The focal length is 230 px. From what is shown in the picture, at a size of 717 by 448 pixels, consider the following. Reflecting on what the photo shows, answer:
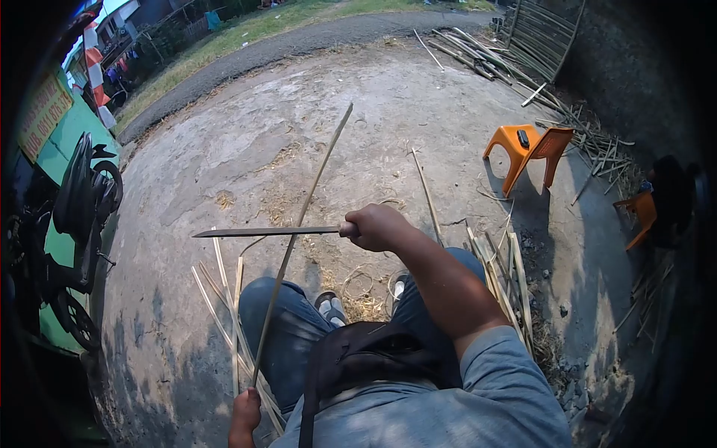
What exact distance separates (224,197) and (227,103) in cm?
106.7

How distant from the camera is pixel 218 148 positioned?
3.857 feet

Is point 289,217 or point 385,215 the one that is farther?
point 289,217

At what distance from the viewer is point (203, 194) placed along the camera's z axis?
3.308 feet

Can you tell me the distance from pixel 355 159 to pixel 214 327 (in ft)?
3.227

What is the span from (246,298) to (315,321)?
15.7 cm

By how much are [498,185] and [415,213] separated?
1.539ft

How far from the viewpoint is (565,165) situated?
38.31 inches

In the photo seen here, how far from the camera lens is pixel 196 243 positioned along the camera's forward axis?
882mm

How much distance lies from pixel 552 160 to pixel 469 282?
0.993 meters

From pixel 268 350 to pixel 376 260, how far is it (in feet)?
1.792

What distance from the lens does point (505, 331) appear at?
0.269 metres

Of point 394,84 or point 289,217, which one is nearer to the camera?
point 289,217

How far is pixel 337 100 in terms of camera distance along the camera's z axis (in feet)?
4.262

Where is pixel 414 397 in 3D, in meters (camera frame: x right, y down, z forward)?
(0.081, 0.249, 0.264)

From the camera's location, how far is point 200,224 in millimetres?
938

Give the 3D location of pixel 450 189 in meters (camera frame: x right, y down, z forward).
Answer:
(0.406, -0.174, 0.962)

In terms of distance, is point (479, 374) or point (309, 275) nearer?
point (479, 374)

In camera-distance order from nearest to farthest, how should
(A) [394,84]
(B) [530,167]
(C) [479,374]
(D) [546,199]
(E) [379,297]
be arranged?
(C) [479,374], (E) [379,297], (D) [546,199], (B) [530,167], (A) [394,84]

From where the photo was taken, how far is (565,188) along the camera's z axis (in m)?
0.908

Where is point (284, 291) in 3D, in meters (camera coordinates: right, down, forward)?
(-0.161, 0.134, 0.461)

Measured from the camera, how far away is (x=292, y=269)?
0.851 meters

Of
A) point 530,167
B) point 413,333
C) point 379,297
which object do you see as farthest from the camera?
point 530,167
